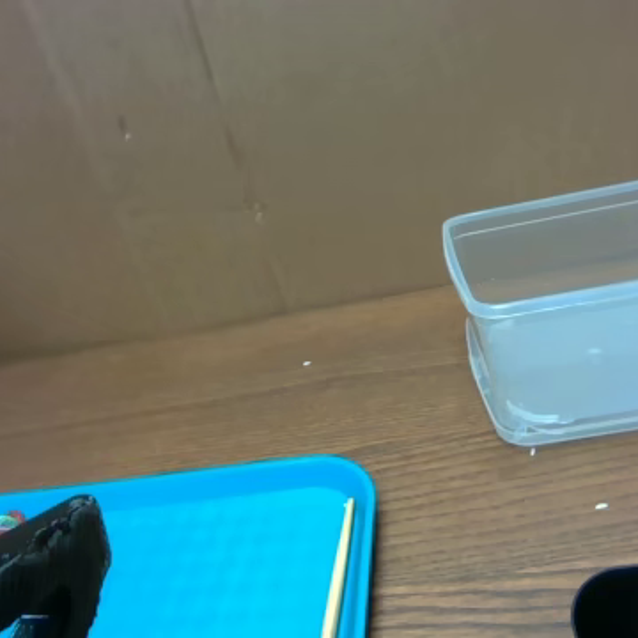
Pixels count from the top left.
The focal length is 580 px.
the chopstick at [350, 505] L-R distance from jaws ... Left by 0.018 m.
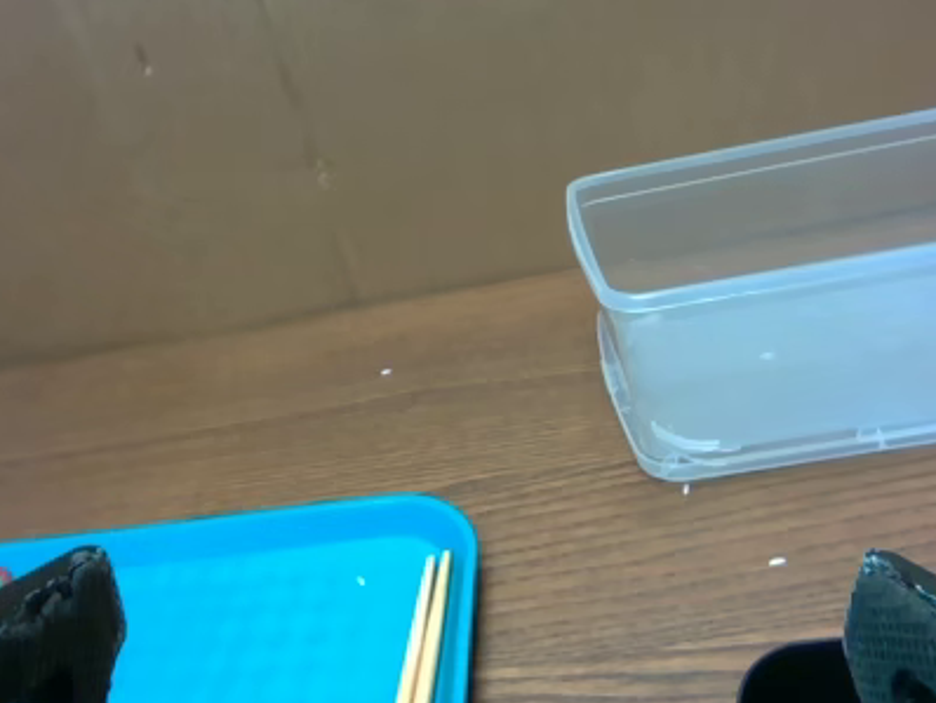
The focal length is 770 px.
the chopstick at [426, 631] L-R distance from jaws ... Left by 0.023 m.
